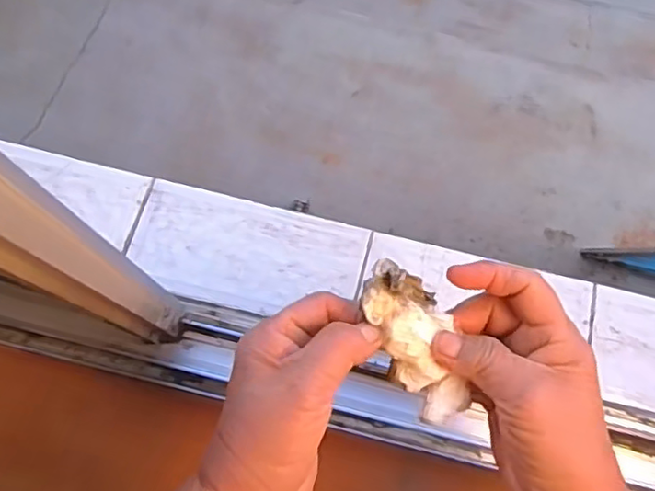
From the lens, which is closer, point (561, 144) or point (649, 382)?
point (649, 382)

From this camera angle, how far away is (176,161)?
147.6 cm

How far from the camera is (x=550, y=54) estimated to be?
1.886 meters

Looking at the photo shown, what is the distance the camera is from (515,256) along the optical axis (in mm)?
1436

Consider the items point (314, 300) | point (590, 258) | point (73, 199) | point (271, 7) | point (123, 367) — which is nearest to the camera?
point (314, 300)

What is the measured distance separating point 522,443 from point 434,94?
4.307 ft

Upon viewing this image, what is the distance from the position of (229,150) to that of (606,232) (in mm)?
919

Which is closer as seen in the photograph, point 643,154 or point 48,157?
point 48,157

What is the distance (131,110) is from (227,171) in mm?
289

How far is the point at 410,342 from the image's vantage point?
32.9 centimetres

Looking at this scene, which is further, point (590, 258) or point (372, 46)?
point (372, 46)

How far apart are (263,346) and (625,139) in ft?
4.945

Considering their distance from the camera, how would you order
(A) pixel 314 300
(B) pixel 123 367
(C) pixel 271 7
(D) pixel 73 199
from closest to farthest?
(A) pixel 314 300
(B) pixel 123 367
(D) pixel 73 199
(C) pixel 271 7

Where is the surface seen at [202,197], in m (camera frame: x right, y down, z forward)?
(-0.109, -0.042, 0.547)

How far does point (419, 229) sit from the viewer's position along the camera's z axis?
1395 mm

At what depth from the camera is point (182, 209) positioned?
21.40 inches

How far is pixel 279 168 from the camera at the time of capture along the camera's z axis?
1.452 meters

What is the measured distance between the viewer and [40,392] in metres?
0.466

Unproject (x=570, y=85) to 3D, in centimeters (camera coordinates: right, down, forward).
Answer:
(65.4, -43.1, 164.7)

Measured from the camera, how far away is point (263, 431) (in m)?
0.291

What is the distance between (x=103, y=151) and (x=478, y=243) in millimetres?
903

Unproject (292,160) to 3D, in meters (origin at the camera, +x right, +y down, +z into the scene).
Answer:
(-0.082, -0.199, 1.457)

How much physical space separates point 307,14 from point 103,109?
554mm
